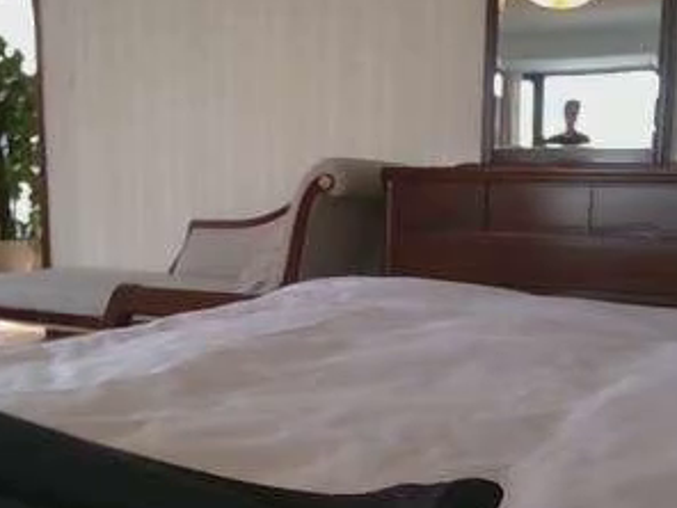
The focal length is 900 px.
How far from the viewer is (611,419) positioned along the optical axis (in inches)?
25.61

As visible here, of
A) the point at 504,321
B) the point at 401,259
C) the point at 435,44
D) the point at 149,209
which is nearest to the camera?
the point at 504,321

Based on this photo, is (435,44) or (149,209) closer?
(435,44)

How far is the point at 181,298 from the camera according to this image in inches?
74.27

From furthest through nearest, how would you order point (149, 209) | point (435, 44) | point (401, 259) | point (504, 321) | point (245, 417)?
point (149, 209)
point (435, 44)
point (401, 259)
point (504, 321)
point (245, 417)

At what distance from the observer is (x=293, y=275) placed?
3193 mm

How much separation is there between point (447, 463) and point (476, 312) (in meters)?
0.653

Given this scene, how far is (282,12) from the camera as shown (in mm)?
4012

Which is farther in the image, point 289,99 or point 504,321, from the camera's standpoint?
point 289,99

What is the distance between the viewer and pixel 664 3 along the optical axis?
10.556 feet

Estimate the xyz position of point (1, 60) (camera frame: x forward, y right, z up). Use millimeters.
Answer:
(5477, -1970, 1116)

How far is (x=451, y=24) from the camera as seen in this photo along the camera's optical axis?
364.4 cm

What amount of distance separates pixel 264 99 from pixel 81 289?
115.2 centimetres

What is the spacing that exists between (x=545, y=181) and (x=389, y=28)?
1.126 meters

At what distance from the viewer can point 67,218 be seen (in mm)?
4674

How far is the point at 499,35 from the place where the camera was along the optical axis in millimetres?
3505

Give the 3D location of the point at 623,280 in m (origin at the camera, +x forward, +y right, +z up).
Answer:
(2.891, 0.928, -0.088)

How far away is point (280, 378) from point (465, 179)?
2.392m

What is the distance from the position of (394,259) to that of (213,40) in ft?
5.020

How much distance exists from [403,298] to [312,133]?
2.675 metres

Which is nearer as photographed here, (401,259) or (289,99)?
(401,259)

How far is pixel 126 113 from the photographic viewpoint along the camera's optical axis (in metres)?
4.452

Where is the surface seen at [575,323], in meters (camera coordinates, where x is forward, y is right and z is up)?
(1.144, 0.306, -0.091)
